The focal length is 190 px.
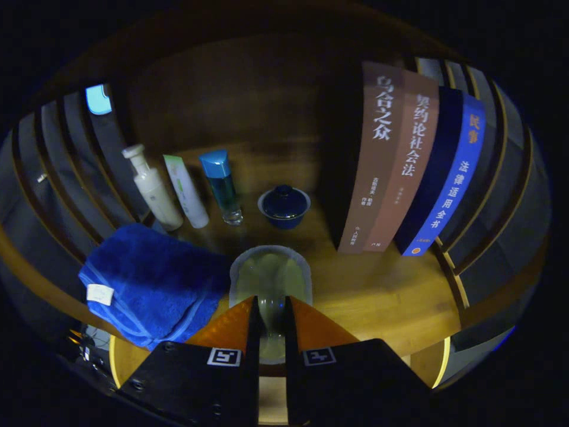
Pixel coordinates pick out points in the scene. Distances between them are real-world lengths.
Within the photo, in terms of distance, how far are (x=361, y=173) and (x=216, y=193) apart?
195 mm

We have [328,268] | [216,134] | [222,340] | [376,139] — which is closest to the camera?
[222,340]

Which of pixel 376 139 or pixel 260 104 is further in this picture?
pixel 260 104

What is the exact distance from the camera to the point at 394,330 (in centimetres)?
16.0

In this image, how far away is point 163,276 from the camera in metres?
0.168

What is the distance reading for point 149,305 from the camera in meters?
0.138

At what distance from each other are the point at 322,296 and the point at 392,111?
23.3 centimetres

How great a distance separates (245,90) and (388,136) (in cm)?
22.5

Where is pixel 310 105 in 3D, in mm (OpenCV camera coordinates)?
(43, -192, 257)

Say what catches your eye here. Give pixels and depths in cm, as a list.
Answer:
- white tube [185,191]: 25.6 cm
- wooden countertop [380,297]: 19.8 cm
- small dark blue lidded cup [284,205]: 26.4 cm
- blue-capped bottle [221,185]: 25.2 cm
- white pump bottle [152,188]: 24.5 cm
- folded blue towel [149,285]: 15.6 cm

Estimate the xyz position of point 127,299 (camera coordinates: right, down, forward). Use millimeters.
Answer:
(-169, 105, 137)

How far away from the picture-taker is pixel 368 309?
18.8cm

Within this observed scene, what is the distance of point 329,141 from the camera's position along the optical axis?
30.1 cm

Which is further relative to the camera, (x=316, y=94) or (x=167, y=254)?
(x=316, y=94)

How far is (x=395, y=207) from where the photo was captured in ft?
0.640

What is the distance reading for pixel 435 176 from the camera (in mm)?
161

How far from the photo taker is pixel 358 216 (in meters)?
0.210

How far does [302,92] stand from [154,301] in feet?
1.196
